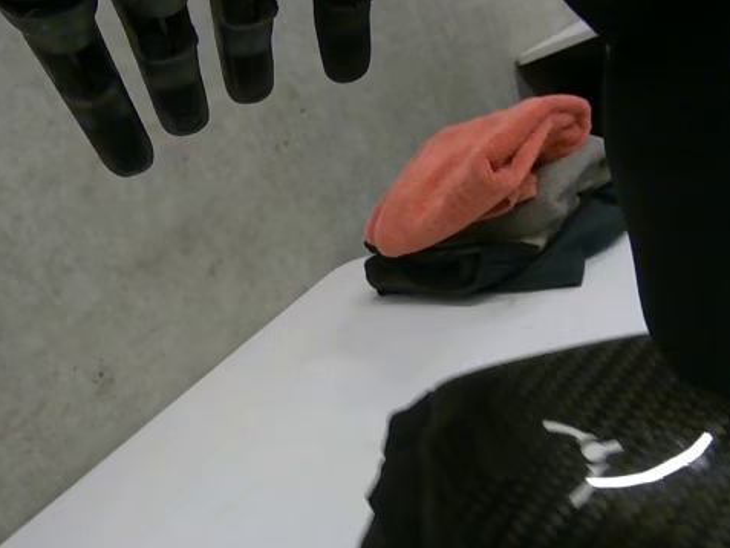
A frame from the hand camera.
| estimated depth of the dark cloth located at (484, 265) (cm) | 58.5 |
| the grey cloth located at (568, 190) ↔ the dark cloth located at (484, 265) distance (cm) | 10.9 |
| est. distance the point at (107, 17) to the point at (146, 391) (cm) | 44.4 |
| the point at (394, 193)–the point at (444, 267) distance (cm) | 10.7 |
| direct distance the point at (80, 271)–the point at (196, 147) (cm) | 23.7 |
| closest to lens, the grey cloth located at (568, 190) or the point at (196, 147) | grey cloth located at (568, 190) |
